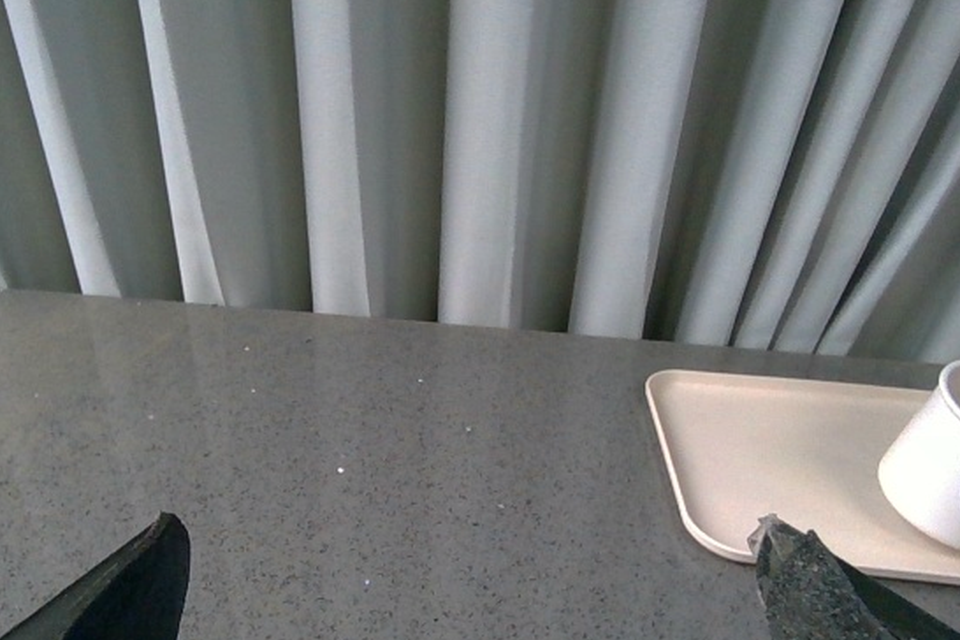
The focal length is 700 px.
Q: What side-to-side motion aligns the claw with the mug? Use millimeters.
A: right by 291
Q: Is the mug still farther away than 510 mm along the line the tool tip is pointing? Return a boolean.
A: False
